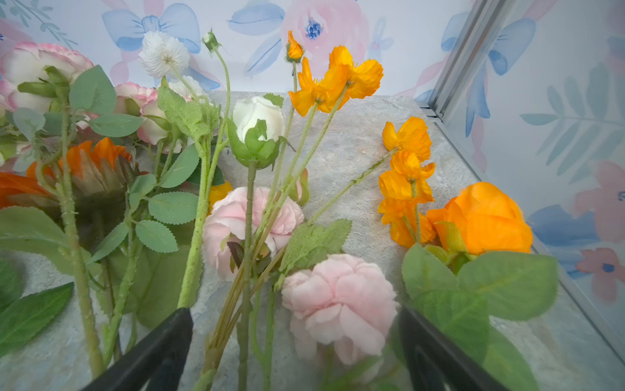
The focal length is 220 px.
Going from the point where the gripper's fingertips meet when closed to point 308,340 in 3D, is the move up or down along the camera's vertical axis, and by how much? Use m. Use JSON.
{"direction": "down", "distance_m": 0.032}

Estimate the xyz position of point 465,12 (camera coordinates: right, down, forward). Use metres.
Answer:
(0.264, -0.264, 0.338)

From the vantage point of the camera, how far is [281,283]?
14.7 cm

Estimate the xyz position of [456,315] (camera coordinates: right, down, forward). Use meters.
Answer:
(0.096, 0.067, 0.130)

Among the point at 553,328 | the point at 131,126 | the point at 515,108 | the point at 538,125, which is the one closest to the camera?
the point at 553,328

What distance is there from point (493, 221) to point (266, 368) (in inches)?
7.52

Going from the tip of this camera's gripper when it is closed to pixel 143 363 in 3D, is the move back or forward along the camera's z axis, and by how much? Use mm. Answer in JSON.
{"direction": "back", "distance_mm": 35}

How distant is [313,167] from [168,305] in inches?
7.46

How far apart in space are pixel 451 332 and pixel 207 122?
23.6 cm

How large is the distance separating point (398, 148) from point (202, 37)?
34.2cm

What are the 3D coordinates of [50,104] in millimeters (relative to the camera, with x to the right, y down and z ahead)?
(-241, -84, 215)

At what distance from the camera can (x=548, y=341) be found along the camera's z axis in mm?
160

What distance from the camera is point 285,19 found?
0.338 m

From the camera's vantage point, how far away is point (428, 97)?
1.406ft

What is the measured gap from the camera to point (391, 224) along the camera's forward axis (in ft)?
0.718

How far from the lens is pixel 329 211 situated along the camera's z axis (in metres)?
0.226

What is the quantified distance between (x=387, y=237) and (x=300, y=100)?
5.75 inches

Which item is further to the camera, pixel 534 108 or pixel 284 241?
pixel 534 108

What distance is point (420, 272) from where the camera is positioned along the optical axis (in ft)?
0.539

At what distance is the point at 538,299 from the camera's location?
0.434 ft

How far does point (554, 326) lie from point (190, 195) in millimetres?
296

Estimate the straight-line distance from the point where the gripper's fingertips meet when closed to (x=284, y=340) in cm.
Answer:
7.3

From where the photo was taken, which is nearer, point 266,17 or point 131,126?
point 131,126

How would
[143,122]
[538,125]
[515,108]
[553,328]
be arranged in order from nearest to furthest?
1. [553,328]
2. [143,122]
3. [538,125]
4. [515,108]

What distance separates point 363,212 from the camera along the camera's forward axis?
22.7 centimetres

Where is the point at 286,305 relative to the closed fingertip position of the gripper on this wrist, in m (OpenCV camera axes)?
(-0.005, 0.018, 0.050)

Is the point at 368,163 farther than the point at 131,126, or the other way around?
the point at 368,163
